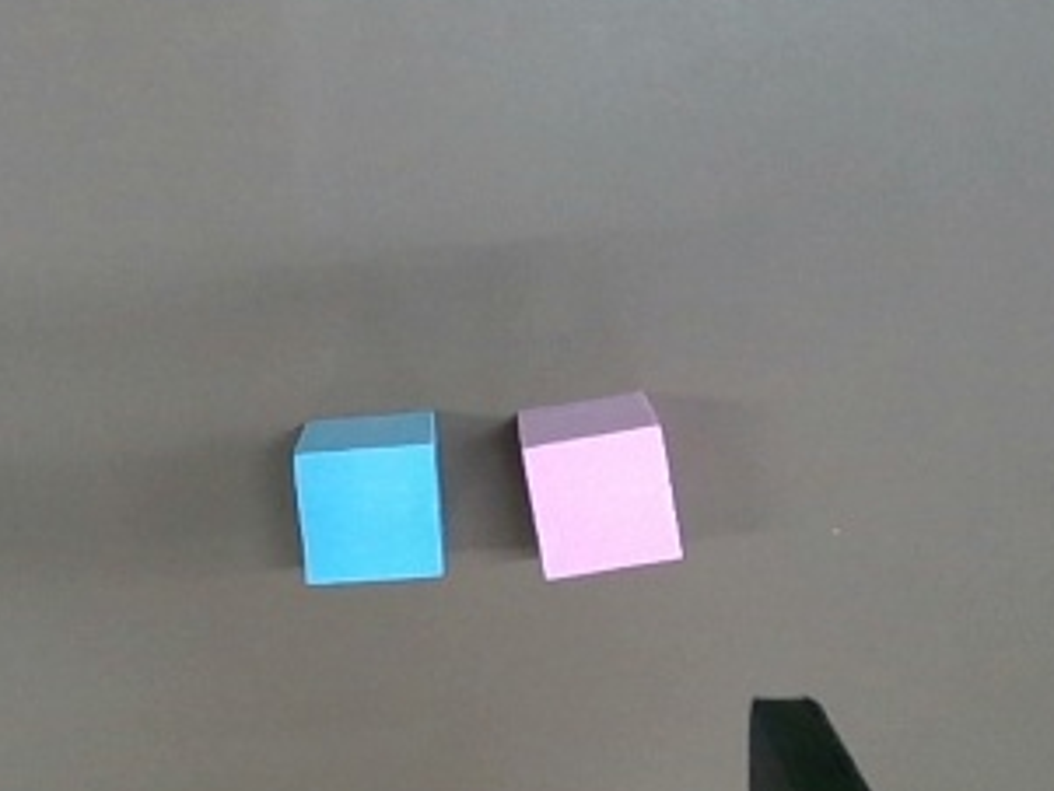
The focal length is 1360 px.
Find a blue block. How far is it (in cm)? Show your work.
Location: (369, 474)
Edges: (363, 419), (373, 580)
Size in pixels = √((373 - 363)² + (580 - 419)²) = 161 px
Actual size ≈ 7.1 cm
Depth = focal length · actual size / size in pixels = 1360 · 7.1 / 161 = 60.0 cm
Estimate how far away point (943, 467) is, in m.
0.635
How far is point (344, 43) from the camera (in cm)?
62.2
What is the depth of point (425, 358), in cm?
63.9
